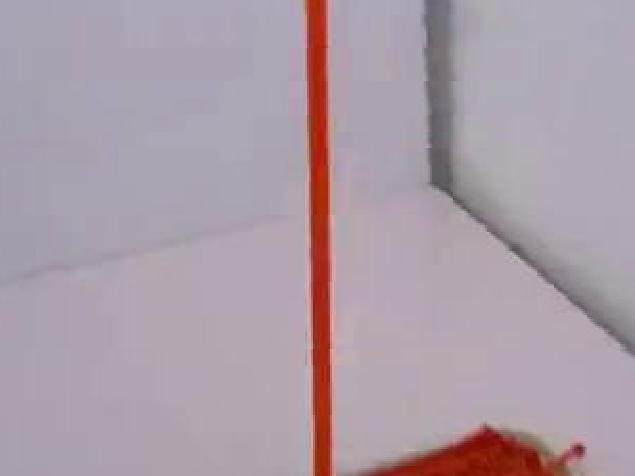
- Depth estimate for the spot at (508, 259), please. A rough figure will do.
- Around 32 in
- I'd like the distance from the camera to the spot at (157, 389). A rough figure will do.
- Around 26 in
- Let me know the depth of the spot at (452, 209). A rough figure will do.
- Around 36 in
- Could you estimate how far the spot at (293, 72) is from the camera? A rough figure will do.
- Around 34 in
